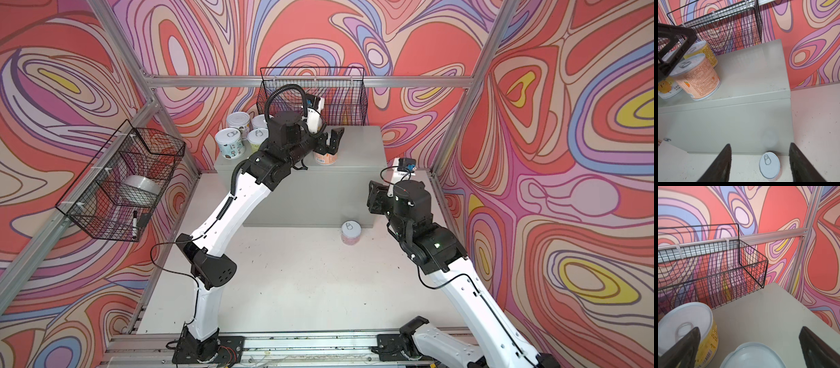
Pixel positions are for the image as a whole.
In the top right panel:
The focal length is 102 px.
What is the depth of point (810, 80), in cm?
61.7
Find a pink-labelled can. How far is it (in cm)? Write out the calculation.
Location: (770, 165)
Edges: (759, 169), (780, 164)
Span in the image = √((780 − 759)² + (169 − 164)²) = 22 px
True span ≈ 7.5 cm
Distance from the camera = focal length × true span ÷ span in the image = 102 × 7.5 ÷ 22 = 34.8 cm
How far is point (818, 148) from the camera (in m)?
0.397
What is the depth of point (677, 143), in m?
0.437
